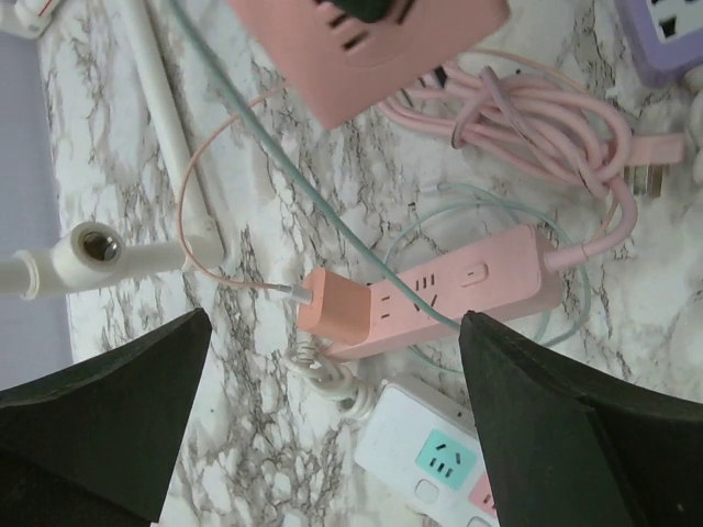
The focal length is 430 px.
Question: Suppose a gust pushed the purple power strip located at x=662, y=27 rightward in the camera's view. Would that bring it nearer to the white power strip located at x=419, y=445 side to side?
Answer: No.

Question: Were the purple power strip located at x=662, y=27 exchanged with an item placed at the very middle of the picture, in which direction, right or left, would the purple power strip located at x=662, y=27 be carried?
Answer: Left.

Question: A scan reads the image's pixels row by row starting from the bottom. Which does it reach first, the purple power strip located at x=662, y=27 or the white power strip located at x=419, y=445?
Answer: The white power strip.

Question: A caption banner slides in from one edge of the photo. From which edge, top or bottom, must it come to cover the white power strip located at x=419, y=445 before the purple power strip located at x=662, y=27?
Answer: Bottom.

